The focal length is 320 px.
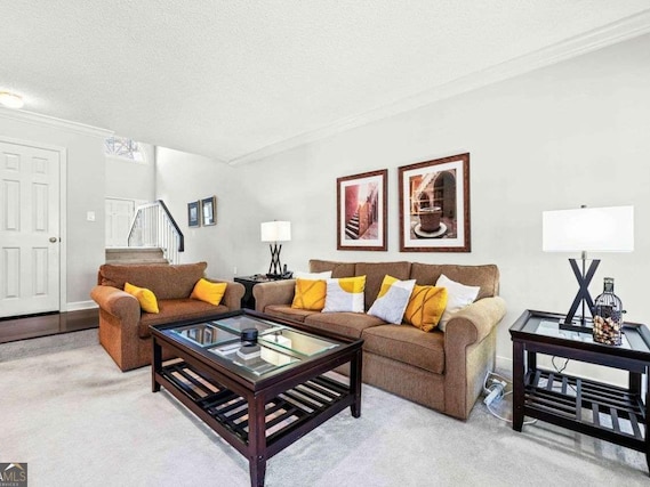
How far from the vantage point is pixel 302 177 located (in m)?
4.14

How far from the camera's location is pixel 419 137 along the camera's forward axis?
3055 mm

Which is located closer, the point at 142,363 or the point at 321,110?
the point at 142,363

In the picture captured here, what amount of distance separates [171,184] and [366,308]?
19.3ft

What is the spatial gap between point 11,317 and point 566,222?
5603mm

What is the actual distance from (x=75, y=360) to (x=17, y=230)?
2.40 meters

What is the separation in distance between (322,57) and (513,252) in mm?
2111

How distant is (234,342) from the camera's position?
6.29ft

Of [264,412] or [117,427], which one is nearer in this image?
[264,412]

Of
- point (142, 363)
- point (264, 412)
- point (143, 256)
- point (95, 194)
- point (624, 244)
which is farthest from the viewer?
point (143, 256)

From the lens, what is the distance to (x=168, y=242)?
21.6 ft

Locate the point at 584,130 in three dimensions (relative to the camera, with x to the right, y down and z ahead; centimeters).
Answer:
(179, -78, 224)

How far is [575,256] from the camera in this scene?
2314mm

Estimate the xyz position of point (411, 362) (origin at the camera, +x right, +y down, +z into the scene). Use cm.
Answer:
(54, 74, 200)

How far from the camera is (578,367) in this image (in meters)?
2.27

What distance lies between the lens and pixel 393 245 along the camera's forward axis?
325 cm

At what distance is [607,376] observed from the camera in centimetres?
219

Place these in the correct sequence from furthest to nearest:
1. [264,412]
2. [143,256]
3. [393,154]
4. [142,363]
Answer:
1. [143,256]
2. [393,154]
3. [142,363]
4. [264,412]

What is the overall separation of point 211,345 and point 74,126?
4181 mm

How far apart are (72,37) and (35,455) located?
2560 mm

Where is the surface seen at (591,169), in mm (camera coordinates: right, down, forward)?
(1824, -510, 2217)

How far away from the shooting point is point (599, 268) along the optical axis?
7.15 ft

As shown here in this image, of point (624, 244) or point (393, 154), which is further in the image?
point (393, 154)
